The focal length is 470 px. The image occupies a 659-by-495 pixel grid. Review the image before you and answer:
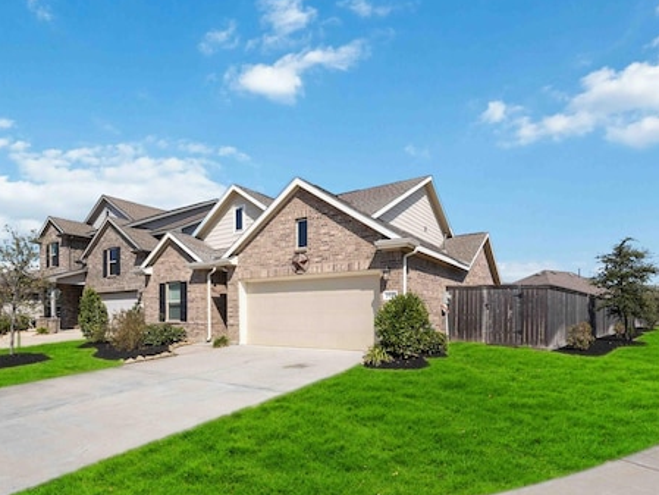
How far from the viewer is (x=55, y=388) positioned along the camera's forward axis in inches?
434

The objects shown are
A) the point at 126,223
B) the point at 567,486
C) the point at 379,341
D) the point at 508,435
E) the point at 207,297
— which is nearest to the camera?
the point at 567,486

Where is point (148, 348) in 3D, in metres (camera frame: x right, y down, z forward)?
(-6.40, 3.58, 16.16)

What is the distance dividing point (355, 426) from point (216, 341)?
37.5 feet

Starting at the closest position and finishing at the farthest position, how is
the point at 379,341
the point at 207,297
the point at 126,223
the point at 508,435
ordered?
the point at 508,435 → the point at 379,341 → the point at 207,297 → the point at 126,223

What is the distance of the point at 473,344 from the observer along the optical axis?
1586cm

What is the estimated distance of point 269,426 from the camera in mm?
7352

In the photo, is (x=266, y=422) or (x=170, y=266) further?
(x=170, y=266)

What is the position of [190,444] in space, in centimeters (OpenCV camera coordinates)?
(-202, 284, 668)

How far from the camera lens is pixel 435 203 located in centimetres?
2125

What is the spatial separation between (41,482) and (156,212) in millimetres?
28981

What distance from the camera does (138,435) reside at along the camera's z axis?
7.27 metres

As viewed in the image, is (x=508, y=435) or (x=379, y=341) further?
(x=379, y=341)

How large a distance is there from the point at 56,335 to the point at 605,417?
87.0 ft

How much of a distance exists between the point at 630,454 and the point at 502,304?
9.89 metres

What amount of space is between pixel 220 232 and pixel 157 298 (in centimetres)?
420

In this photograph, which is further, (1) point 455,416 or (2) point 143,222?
(2) point 143,222

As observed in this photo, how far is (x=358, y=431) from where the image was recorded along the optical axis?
23.5 ft

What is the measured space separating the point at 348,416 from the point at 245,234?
11.1m

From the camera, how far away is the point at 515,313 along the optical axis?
16030 millimetres

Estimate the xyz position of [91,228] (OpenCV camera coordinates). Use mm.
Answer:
(-16699, -1326, 31612)

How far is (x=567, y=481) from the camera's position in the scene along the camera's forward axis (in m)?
5.64

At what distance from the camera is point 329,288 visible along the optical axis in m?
16.1
